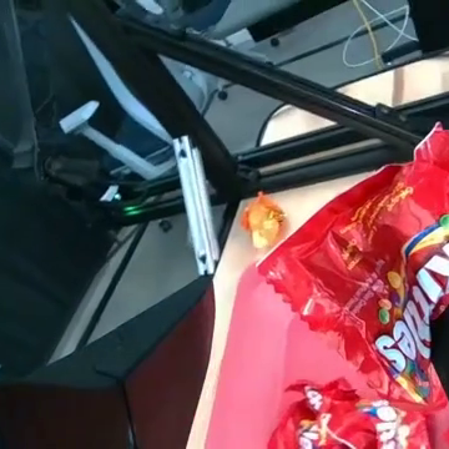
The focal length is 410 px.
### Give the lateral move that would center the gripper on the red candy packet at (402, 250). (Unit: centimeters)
Right 1.9 cm

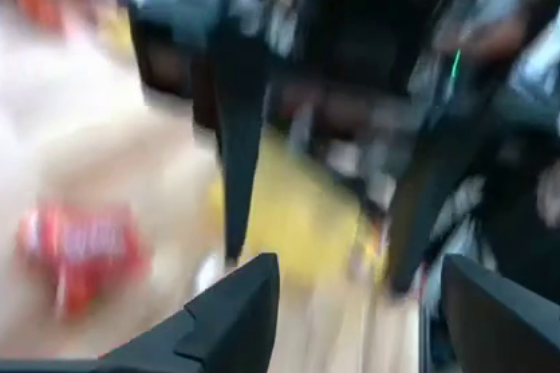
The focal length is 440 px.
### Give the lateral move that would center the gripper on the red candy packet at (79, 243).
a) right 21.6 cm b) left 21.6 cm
b) left 21.6 cm

